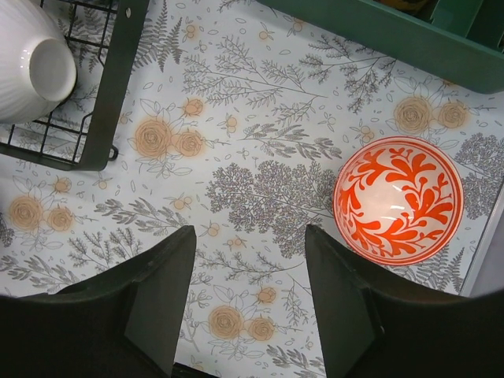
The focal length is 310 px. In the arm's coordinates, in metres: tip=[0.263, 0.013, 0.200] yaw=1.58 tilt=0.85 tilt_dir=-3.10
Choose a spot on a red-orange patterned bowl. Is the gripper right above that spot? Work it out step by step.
Red-orange patterned bowl: pixel (398, 201)
Going straight down, the gripper lands at: (259, 206)
Error right in the picture ≈ 0.141 m
Error up in the picture ≈ 0.008 m
Picture right, in the arm's axes = (cos(yaw), sin(yaw)) = (cos(1.58), sin(1.58)) = (-0.009, 1.000)
Picture up, in the arm's axes = (-sin(yaw), cos(yaw)) = (-1.000, -0.009)
Move = error right × picture right + error up × picture up = 0.141 × (-0.009, 1.000) + 0.008 × (-1.000, -0.009) = (-0.009, 0.141) m
New position = tip + move = (0.263, 0.013) + (-0.009, 0.141) = (0.254, 0.154) m
Length of the move = √((-0.009)² + 0.141²) = 0.141 m
Lined up (within 0.02 m)? 0.141 ≥ 0.02, so no
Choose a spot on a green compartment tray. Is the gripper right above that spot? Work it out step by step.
Green compartment tray: pixel (452, 42)
Going straight down, the gripper lands at: (259, 206)
Error right in the picture ≈ 0.155 m
Error up in the picture ≈ 0.137 m
Picture right, in the arm's axes = (cos(yaw), sin(yaw)) = (cos(1.58), sin(1.58)) = (-0.009, 1.000)
Picture up, in the arm's axes = (-sin(yaw), cos(yaw)) = (-1.000, -0.009)
Move = error right × picture right + error up × picture up = 0.155 × (-0.009, 1.000) + 0.137 × (-1.000, -0.009) = (-0.138, 0.154) m
New position = tip + move = (0.263, 0.013) + (-0.138, 0.154) = (0.125, 0.167) m
Length of the move = √((-0.138)² + 0.154²) = 0.207 m
Lined up (within 0.02 m)? 0.207 ≥ 0.02, so no
